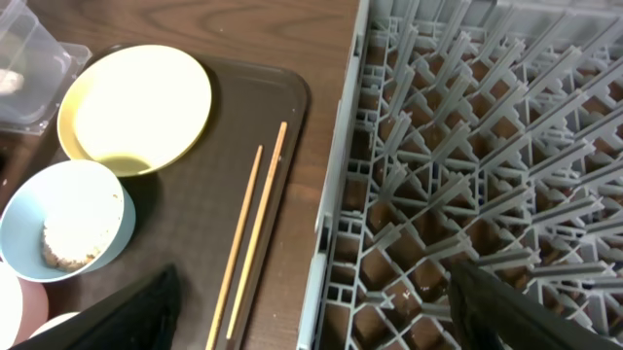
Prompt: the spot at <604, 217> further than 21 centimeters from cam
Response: yep

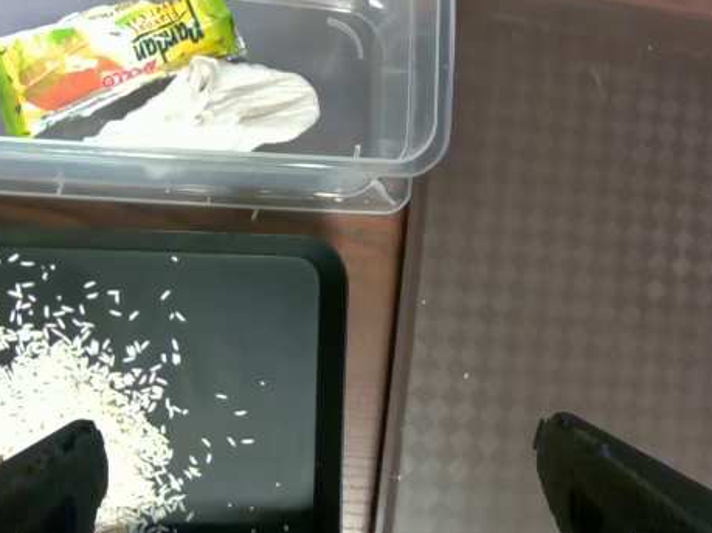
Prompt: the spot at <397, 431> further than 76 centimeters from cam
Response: nope

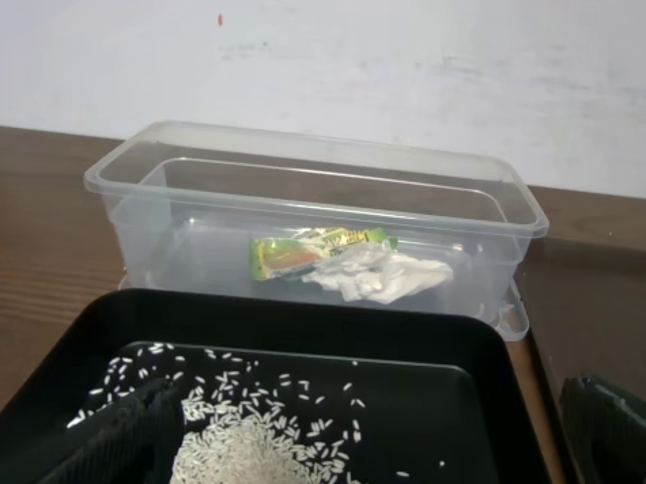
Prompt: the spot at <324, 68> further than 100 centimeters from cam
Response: nope

